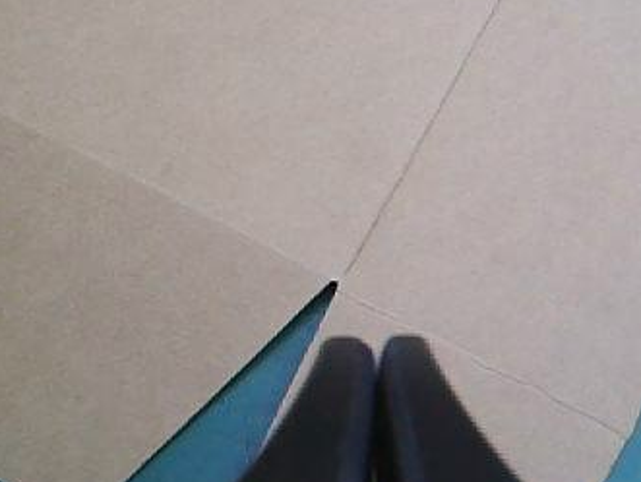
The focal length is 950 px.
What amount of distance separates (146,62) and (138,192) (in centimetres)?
5.1

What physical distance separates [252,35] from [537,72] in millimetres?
104

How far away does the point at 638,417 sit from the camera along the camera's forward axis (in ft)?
0.97

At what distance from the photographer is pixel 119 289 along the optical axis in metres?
0.31

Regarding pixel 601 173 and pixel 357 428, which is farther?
pixel 601 173

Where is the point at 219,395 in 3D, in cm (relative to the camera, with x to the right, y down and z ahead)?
(-3.0, 4.7, 29.8)

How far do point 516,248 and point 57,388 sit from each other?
150 mm

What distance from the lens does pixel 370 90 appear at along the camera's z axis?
13.27 inches

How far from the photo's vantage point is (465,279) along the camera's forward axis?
311 millimetres

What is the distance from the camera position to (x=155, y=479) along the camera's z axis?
290 millimetres

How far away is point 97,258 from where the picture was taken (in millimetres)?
314

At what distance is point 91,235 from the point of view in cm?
31.6

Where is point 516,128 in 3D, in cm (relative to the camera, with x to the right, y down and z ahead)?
(6.9, -3.9, 33.1)

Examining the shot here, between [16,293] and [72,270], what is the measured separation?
18 millimetres

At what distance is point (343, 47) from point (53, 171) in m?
0.11

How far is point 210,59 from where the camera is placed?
13.45 inches

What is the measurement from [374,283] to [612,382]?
8.0 cm

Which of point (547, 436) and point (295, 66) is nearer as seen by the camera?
point (547, 436)

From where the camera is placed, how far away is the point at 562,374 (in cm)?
29.9

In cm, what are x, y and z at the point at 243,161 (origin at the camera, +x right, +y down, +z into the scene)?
(-2.6, -2.7, 32.6)

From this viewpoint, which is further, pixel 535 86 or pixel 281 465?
pixel 535 86

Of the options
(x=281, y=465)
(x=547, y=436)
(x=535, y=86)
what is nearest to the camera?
(x=281, y=465)

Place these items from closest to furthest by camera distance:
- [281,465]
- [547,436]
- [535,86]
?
[281,465] < [547,436] < [535,86]
